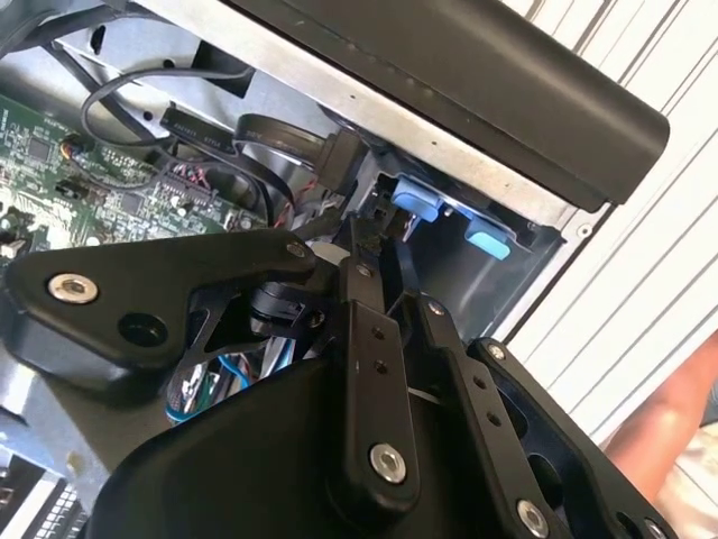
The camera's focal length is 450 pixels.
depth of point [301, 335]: 11.1 centimetres.
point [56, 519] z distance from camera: 34.6 centimetres.
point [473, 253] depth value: 21.5 centimetres.
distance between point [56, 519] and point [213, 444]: 39.6 centimetres.
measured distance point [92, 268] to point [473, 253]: 17.4 centimetres.
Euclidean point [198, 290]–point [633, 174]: 13.6 centimetres.
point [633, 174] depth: 14.1 centimetres.
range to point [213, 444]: 6.2 centimetres.
